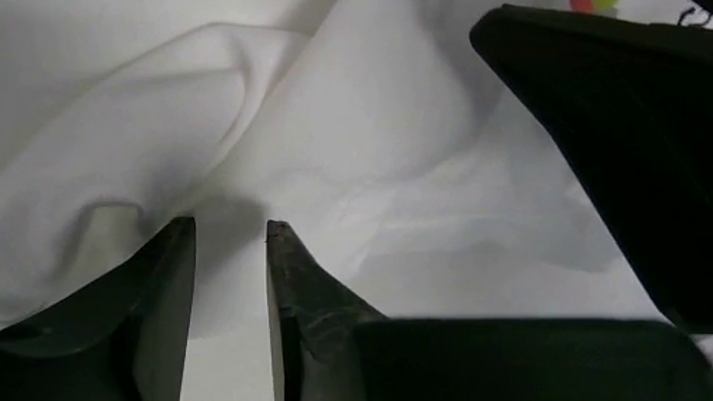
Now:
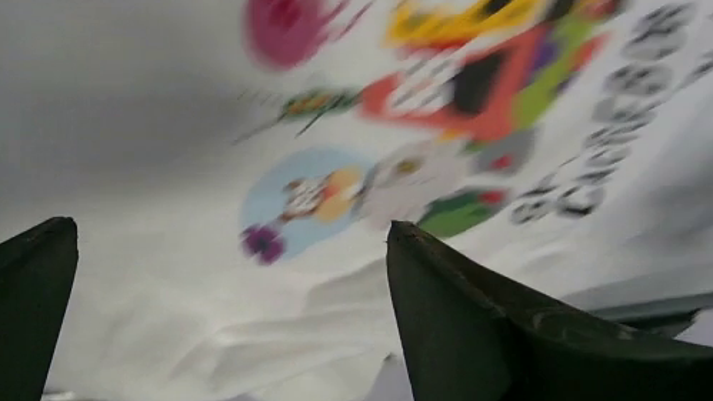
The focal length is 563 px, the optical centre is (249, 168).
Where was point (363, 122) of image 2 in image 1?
hidden
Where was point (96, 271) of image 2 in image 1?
out of view
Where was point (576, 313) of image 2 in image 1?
on the gripper
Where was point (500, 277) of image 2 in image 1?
on the gripper
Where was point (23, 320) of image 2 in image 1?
on the gripper
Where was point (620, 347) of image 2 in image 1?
on the gripper
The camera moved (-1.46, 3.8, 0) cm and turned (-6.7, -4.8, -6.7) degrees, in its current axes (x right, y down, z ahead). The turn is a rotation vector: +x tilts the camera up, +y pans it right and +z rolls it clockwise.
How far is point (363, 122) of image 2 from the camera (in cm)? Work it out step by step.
Match in image 1: hidden, so can't triangulate
Depth by eye ≈ 22.4 cm
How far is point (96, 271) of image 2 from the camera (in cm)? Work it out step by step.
Match in image 1: out of view, so can't triangulate
Depth by eye ≈ 24.4 cm
